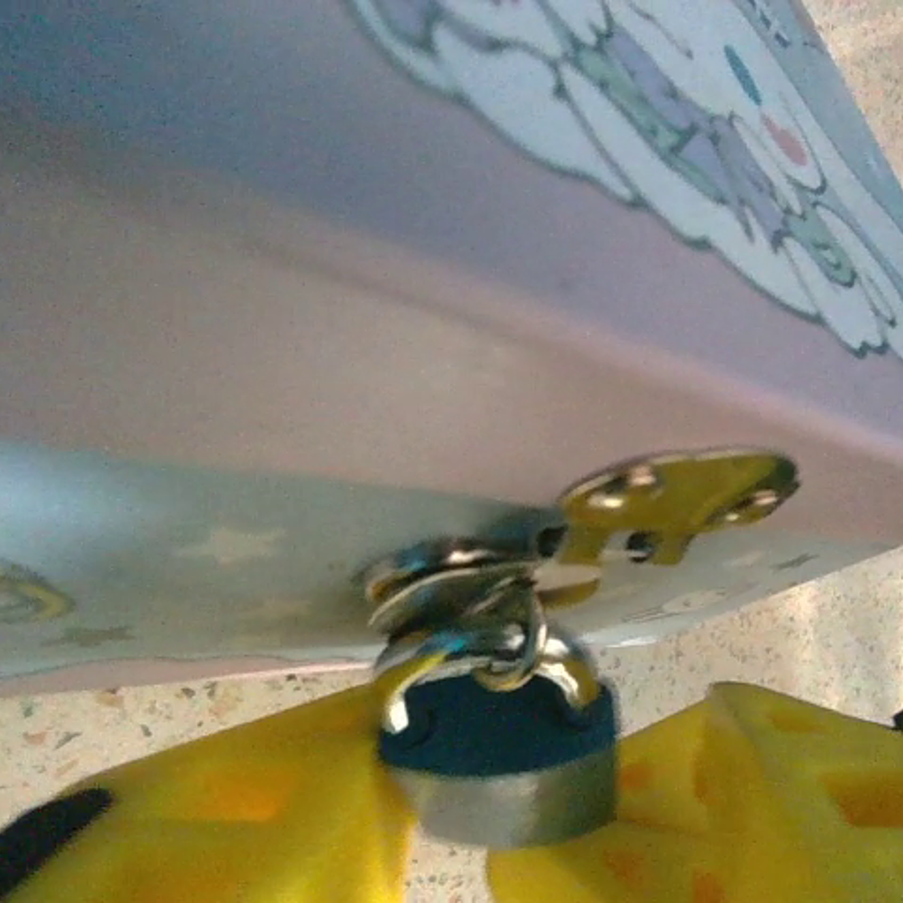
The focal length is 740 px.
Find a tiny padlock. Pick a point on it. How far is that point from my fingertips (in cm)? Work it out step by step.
Where the fingertips would meet: pixel (562, 719), depth ≈ 9.3 cm
Tiny padlock: pixel (501, 770), depth ≈ 7.6 cm
Ahead = object depth − fingertip depth = 7.6 − 9.3 = -1.7 cm
Right of the fingertips ≈ -0.7 cm
Down from the fingertips ≈ -0.1 cm
Distance = √(ahead² + right² + down²) = √((-1.7)² + (-0.7)² + (-0.1)²) = 1.8 cm
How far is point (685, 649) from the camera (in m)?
0.25
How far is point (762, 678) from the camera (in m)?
0.28
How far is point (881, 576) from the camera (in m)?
0.37
